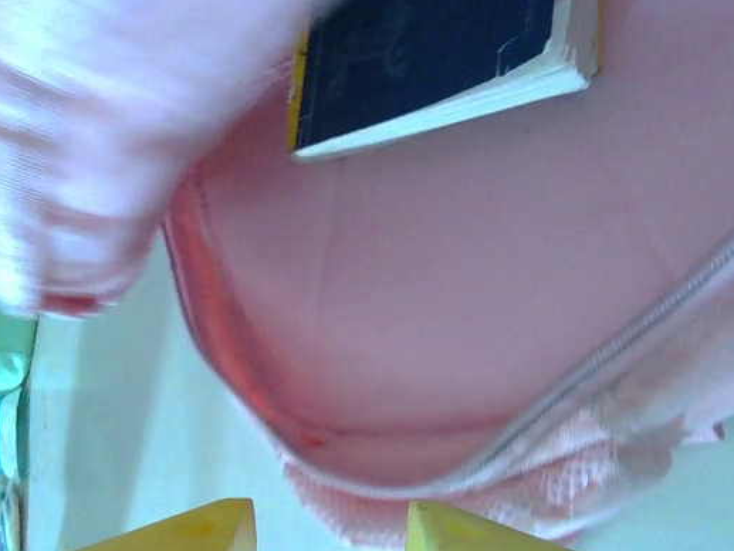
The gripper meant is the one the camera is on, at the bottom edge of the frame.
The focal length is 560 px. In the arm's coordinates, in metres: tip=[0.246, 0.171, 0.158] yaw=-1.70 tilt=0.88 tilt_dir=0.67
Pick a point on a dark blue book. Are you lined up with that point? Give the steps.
Dark blue book: at (439, 50)
Where the gripper would land, going straight down: (526, 469)
Gap right in the picture ≈ -0.028 m
Gap up in the picture ≈ 0.140 m
Picture right, in the arm's axes = (cos(yaw), sin(yaw)) = (cos(-1.70), sin(-1.70)) = (-0.129, -0.992)
Picture up, in the arm's axes = (-sin(yaw), cos(yaw)) = (0.992, -0.129)
Move = gap right × picture right + gap up × picture up = -0.028 × (-0.129, -0.992) + 0.140 × (0.992, -0.129) = (0.142, 0.010) m
New position = tip + move = (0.246, 0.171) + (0.142, 0.010) = (0.388, 0.181) m
Length of the move = √(0.142² + 0.010²) = 0.142 m
Lined up (within 0.02 m)? 0.142 ≥ 0.02, so no
